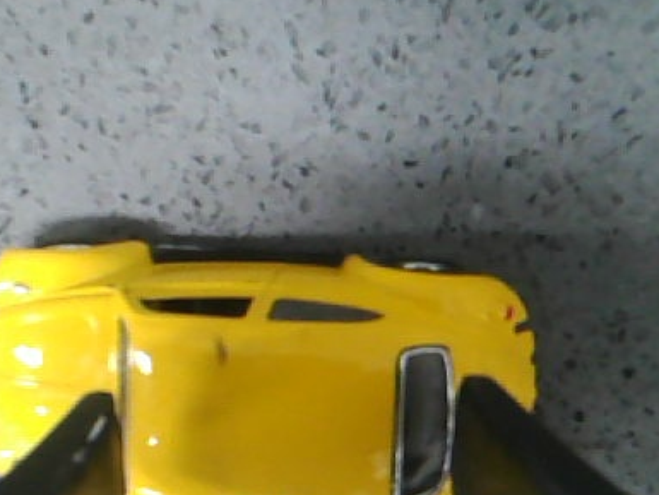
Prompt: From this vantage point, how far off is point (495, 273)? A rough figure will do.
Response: 17 centimeters from the camera.

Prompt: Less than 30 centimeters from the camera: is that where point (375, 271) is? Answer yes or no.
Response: yes

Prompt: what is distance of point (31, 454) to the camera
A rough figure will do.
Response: 9 centimeters from the camera.

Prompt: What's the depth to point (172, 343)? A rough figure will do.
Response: I'd say 14 centimeters.

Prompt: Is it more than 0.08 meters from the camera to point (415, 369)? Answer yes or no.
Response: yes

